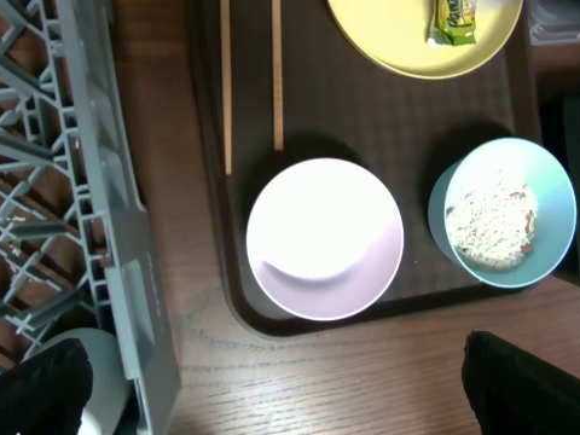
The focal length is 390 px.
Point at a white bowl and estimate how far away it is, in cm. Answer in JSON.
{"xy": [324, 233], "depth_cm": 33.5}
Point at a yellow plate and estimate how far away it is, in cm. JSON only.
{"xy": [383, 24], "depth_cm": 34.3}
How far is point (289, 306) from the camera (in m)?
0.292
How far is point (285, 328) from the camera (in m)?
0.336
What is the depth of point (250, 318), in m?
0.332
